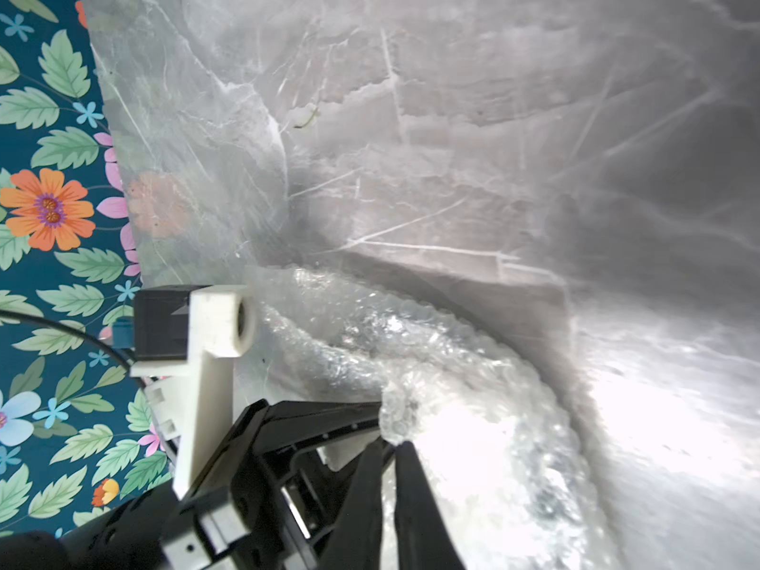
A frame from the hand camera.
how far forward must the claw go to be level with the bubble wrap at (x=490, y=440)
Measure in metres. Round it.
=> It's 0.04 metres.
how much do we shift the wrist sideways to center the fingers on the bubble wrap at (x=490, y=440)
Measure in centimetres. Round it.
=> Approximately 5 centimetres right.
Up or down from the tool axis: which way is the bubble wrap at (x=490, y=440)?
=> It's down.
